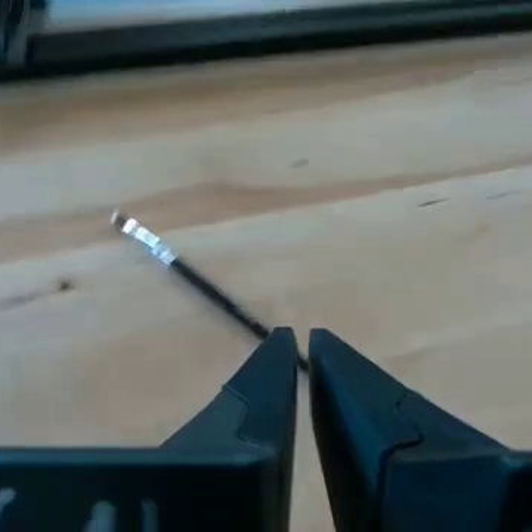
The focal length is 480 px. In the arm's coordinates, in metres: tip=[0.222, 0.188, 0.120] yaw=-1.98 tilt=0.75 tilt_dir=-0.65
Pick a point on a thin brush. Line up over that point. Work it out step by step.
Thin brush: at (210, 288)
Spot straight below the gripper: (230, 407)
Error right in the image ≈ -0.012 m
Error up in the image ≈ 0.056 m
Image right, in the arm's axes = (cos(yaw), sin(yaw)) = (cos(-1.98), sin(-1.98)) = (-0.398, -0.917)
Image up, in the arm's axes = (-sin(yaw), cos(yaw)) = (0.917, -0.398)
Move = error right × image right + error up × image up = -0.012 × (-0.398, -0.917) + 0.056 × (0.917, -0.398) = (0.056, -0.011) m
Target = tip + move = (0.222, 0.188) + (0.056, -0.011) = (0.278, 0.177) m
Length of the move = √(0.056² + (-0.011)²) = 0.057 m
Lined up to begin with (within 0.02 m)? 0.057 ≥ 0.02, so no
